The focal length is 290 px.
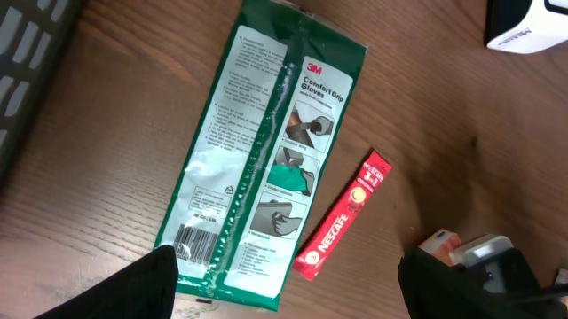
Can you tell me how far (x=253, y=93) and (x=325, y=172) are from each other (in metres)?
0.114

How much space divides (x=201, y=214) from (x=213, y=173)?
40 mm

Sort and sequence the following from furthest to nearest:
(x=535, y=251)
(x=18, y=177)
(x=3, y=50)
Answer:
(x=535, y=251), (x=18, y=177), (x=3, y=50)

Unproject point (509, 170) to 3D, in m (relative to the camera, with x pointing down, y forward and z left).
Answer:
(0.015, 0.393, -0.308)

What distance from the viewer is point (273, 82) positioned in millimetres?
279

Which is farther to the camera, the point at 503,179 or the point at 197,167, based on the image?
the point at 503,179

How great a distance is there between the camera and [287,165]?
28.4 cm

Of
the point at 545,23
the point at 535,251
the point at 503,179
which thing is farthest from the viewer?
the point at 535,251

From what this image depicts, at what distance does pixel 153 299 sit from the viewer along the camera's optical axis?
0.083 m

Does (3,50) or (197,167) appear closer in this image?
(3,50)

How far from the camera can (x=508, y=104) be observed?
0.385 metres

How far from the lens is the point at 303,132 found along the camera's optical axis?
0.287 m

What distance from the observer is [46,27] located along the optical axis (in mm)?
190

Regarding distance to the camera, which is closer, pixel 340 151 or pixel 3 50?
pixel 3 50

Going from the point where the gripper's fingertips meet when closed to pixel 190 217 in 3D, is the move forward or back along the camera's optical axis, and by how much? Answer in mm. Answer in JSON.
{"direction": "forward", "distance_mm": 172}

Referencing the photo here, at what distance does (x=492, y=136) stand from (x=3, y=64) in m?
0.487

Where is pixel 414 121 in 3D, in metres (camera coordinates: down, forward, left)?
(-0.046, 0.345, -0.153)

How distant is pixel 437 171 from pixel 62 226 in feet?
1.324

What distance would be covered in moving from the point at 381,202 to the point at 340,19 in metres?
0.211

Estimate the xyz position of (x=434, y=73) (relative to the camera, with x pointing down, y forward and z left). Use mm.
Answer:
(-105, 348, -180)

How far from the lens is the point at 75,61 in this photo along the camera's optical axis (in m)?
0.245

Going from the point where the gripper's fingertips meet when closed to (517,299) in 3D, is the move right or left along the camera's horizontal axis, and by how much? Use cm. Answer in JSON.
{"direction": "right", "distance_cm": 17.6}

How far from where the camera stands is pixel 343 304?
0.334 meters

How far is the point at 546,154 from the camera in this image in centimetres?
41.1

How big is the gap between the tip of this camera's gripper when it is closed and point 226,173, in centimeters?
18.8

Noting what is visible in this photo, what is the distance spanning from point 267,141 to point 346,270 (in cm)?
17.8

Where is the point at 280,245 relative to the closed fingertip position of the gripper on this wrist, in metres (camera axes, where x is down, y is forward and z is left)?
(0.051, 0.193, 0.005)
